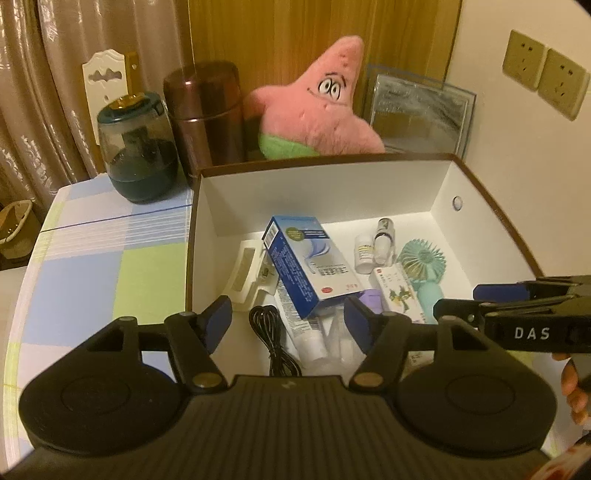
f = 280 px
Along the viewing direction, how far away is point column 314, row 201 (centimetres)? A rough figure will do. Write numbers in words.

Thirty-five centimetres.

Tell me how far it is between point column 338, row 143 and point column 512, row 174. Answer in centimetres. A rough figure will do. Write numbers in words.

Thirty-three centimetres.

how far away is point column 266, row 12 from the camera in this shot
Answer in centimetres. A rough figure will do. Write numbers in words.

Thirty-two centimetres.

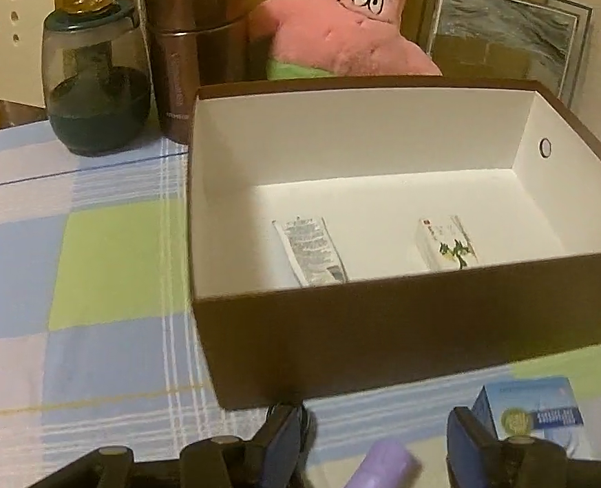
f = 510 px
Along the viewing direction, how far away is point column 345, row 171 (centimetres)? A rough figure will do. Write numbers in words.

Fifty-two centimetres.

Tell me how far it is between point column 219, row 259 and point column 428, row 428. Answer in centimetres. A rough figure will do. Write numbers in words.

Twenty-two centimetres.

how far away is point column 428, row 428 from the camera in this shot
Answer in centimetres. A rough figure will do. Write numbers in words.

Thirty-three centimetres.

